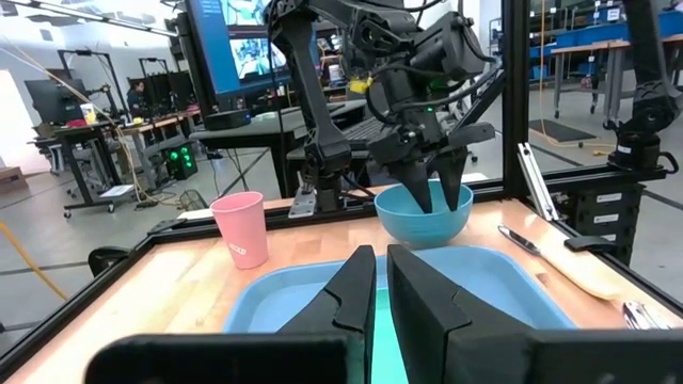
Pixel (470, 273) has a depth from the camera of 45.7 centimeters.
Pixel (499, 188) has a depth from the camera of 69.2 centimeters.
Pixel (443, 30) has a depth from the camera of 39.0 centimeters.
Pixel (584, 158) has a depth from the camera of 320.5 centimeters.
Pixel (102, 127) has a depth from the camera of 418.3 centimeters.
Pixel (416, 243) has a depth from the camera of 50.8 centimeters.
